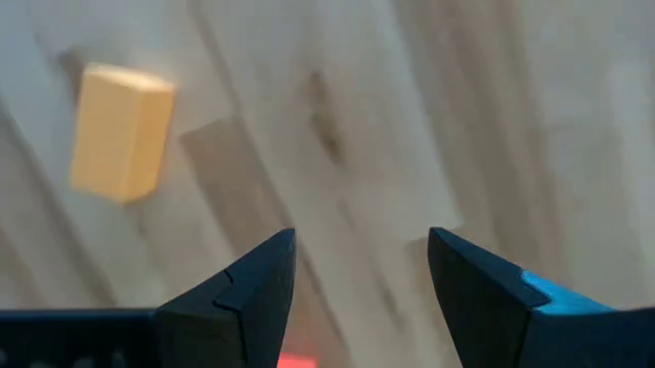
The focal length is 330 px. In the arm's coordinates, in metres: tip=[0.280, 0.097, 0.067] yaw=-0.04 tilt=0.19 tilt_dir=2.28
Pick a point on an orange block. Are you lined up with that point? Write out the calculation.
Orange block: at (121, 130)
Spot straight below the gripper: (371, 190)
Gap right in the picture ≈ -0.114 m
Gap up in the picture ≈ 0.032 m
Picture right, in the arm's axes = (cos(yaw), sin(yaw)) = (cos(-0.04), sin(-0.04)) = (0.999, -0.040)
Picture up, in the arm's axes = (-sin(yaw), cos(yaw)) = (0.040, 0.999)
Move = gap right × picture right + gap up × picture up = -0.114 × (0.999, -0.040) + 0.032 × (0.040, 0.999) = (-0.113, 0.037) m
New position = tip + move = (0.280, 0.097) + (-0.113, 0.037) = (0.167, 0.134) m
Length of the move = √((-0.113)² + 0.037²) = 0.119 m
Lined up (within 0.02 m)? 0.119 ≥ 0.02, so no
